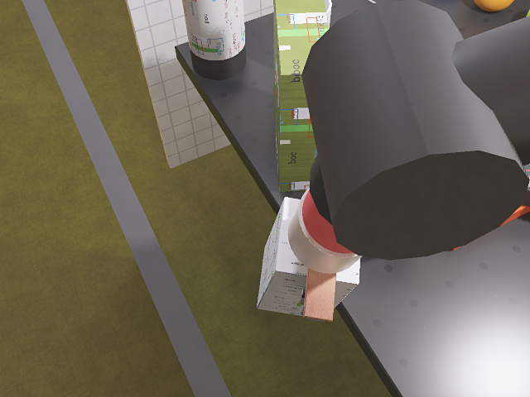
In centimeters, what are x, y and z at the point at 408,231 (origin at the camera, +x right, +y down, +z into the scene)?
(7.1, 1.7, 27.3)

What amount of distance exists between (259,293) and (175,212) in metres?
0.941

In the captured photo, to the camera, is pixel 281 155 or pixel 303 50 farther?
pixel 281 155

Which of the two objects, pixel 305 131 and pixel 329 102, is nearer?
pixel 329 102

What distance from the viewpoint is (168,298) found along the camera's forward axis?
0.377 m

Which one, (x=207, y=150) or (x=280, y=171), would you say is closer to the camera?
(x=280, y=171)

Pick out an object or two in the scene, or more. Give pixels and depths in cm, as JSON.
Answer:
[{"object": "box", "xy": [294, 114], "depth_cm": 62.0}]

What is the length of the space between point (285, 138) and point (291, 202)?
19.2 cm

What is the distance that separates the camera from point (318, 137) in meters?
0.280

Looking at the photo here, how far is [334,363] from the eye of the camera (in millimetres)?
1230

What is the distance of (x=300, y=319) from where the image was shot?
1.290m

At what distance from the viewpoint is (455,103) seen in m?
0.238

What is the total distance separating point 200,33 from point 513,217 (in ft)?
1.632

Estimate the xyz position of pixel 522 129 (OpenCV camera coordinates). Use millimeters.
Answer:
(117, -31, 250)

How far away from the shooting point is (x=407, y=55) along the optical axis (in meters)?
0.255

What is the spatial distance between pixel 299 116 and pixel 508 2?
0.524m

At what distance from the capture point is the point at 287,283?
0.473 m

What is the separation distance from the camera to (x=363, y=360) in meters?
1.233
